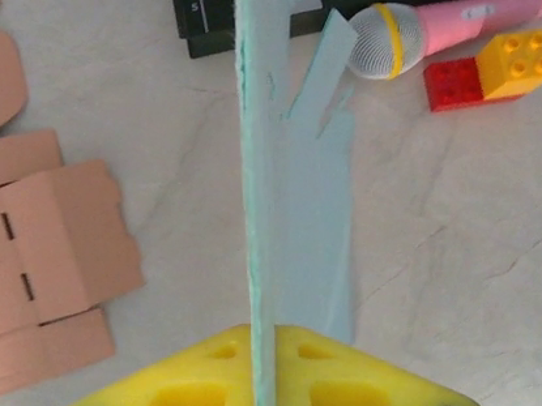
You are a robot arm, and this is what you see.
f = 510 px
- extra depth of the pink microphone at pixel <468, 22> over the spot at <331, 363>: 0.26 m
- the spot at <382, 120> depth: 0.37 m
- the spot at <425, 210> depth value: 0.37 m
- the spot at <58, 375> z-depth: 0.37 m
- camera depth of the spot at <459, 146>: 0.37 m
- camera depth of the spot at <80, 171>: 0.36 m
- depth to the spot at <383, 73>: 0.34 m
